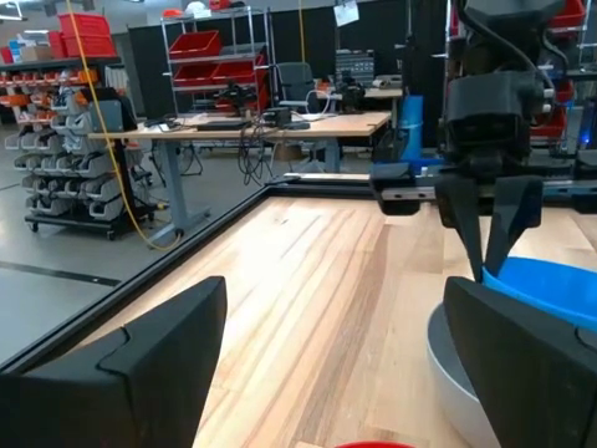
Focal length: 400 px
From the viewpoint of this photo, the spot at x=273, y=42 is 4.7 m away.
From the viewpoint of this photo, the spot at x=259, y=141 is 2.4 m away.
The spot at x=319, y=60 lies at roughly 4.6 m from the camera.
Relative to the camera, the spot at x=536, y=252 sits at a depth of 0.5 m.
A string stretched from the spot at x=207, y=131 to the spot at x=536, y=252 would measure 2.1 m.
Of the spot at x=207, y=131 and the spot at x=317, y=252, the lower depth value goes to the spot at x=317, y=252.
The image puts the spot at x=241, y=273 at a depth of 0.5 m.
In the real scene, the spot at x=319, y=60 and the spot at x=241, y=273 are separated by 4.5 m, point to point.
